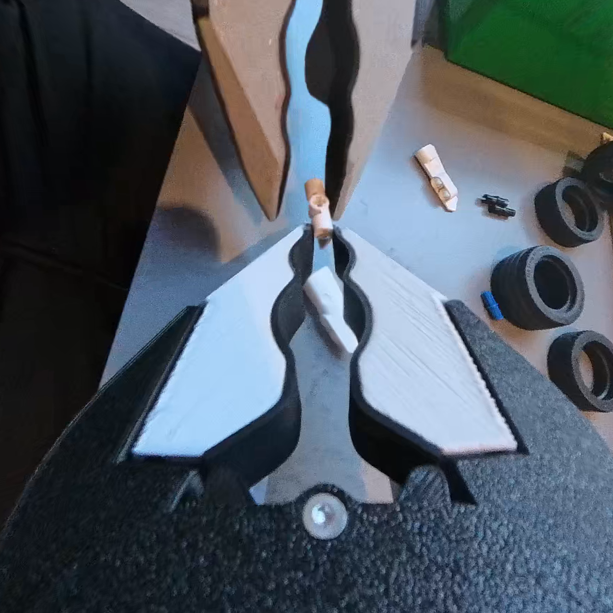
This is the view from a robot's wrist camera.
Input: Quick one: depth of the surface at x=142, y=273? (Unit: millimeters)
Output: 149 millimeters from the camera.
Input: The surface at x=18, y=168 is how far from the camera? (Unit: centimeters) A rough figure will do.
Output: Looks like 22 centimeters.
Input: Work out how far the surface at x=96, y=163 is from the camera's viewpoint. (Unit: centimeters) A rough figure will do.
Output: 25 centimeters, roughly.
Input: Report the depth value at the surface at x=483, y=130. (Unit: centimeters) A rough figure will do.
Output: It's about 23 centimeters away.
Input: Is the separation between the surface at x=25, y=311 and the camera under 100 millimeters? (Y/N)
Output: N
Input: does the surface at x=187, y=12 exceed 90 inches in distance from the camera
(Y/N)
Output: N
